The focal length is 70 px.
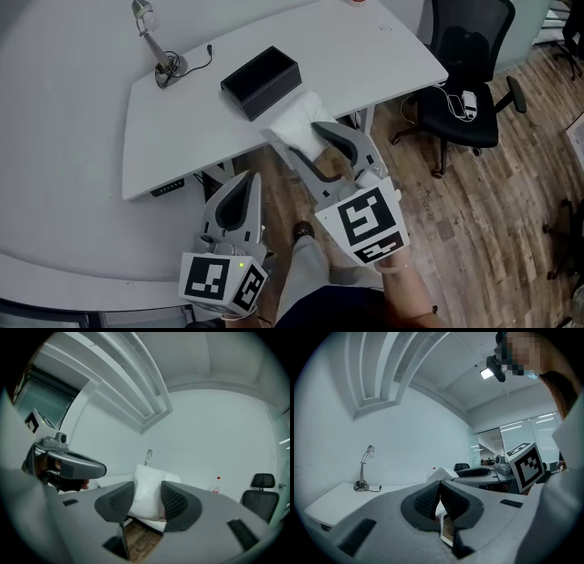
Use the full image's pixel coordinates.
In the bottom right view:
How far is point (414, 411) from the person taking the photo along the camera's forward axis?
39.26 inches

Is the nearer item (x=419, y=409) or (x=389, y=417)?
(x=389, y=417)

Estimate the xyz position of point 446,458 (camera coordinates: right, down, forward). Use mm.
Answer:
(143, 200, 1294)

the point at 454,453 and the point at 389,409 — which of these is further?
the point at 454,453

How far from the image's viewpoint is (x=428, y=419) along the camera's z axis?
115.8 centimetres

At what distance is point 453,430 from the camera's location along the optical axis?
5.189 ft

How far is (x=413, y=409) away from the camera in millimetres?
996

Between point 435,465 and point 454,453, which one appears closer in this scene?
point 435,465

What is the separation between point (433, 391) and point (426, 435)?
143.2cm

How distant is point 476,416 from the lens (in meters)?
2.547

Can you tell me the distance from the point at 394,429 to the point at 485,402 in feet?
11.059

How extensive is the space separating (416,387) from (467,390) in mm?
1769

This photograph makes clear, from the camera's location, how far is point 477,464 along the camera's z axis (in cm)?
219.1

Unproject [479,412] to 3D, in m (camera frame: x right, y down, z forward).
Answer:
(1.697, -1.503, 2.435)

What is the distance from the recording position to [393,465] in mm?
717

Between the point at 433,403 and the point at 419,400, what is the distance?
32.9 cm

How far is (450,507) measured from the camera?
7.4 cm
